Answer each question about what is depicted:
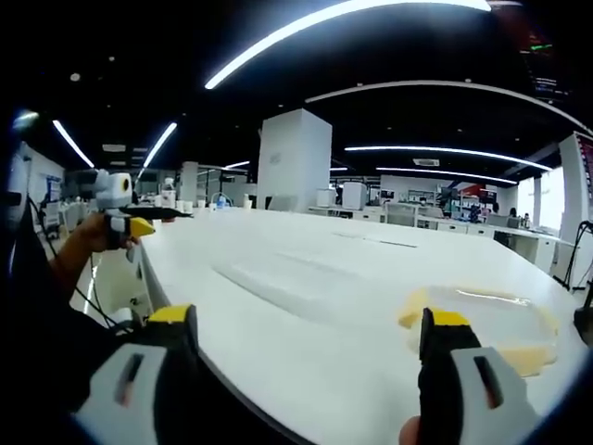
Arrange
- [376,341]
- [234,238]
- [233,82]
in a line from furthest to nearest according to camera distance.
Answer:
[233,82] > [234,238] > [376,341]

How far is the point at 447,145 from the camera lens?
3578mm

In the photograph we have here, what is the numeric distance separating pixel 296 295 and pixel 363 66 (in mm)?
2880

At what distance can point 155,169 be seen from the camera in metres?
4.83

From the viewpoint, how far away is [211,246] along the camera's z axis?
43.4 centimetres

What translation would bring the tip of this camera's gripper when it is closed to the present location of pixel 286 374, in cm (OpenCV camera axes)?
(-2.5, 5.0, -1.9)

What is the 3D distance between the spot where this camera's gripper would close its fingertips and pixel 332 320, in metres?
0.07

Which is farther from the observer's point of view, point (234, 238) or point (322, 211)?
point (322, 211)

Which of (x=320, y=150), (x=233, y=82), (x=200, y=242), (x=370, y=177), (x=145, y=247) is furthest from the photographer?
(x=370, y=177)

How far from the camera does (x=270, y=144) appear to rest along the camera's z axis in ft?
11.97

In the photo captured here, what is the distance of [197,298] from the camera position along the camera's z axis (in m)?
0.20

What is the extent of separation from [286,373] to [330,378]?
1.22 inches

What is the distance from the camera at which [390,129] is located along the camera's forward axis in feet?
12.14

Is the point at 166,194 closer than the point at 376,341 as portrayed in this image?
No

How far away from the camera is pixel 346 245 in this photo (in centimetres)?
53.6

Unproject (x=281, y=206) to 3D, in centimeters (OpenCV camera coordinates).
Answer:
(-30.8, -23.2, 241.2)

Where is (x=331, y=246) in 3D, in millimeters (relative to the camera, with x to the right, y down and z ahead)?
(67, 56, 516)

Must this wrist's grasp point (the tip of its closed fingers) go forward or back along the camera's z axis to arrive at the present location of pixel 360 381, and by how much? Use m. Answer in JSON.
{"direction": "back", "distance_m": 0.028}

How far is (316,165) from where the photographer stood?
3627 millimetres

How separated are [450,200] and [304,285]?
19.080ft

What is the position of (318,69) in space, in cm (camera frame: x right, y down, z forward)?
(17.2, -219.4, 212.6)

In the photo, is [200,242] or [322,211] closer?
[200,242]

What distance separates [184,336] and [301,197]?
3.36m

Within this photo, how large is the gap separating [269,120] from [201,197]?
11.204ft

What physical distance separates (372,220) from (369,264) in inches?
91.71

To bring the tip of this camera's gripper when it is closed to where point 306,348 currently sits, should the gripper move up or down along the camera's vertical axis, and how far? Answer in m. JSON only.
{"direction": "down", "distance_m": 0.047}

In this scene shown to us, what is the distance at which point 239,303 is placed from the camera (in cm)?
20.2
